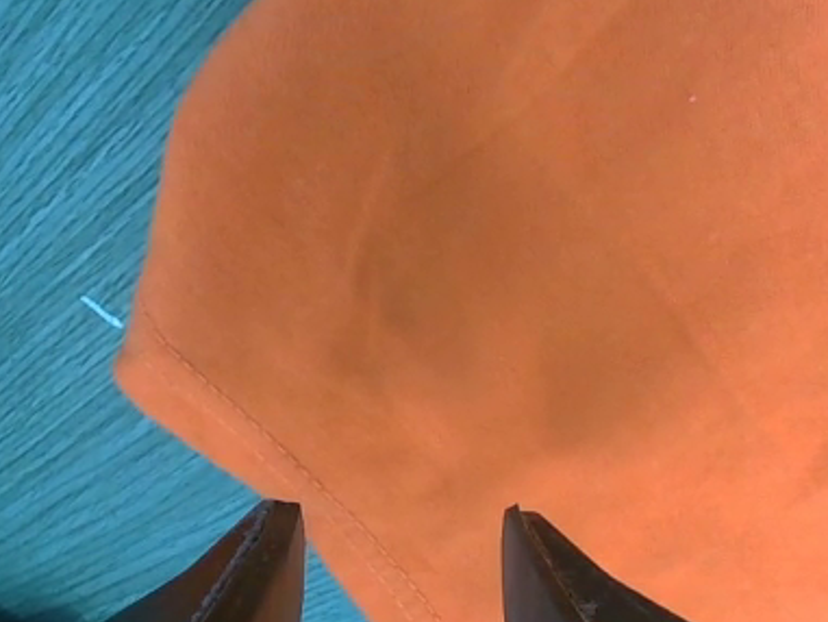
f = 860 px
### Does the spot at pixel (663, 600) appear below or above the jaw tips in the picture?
below

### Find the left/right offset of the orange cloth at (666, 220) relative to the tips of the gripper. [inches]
right by 1.7 inches

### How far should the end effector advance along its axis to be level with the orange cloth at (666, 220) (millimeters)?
33 millimeters

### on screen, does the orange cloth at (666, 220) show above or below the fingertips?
above

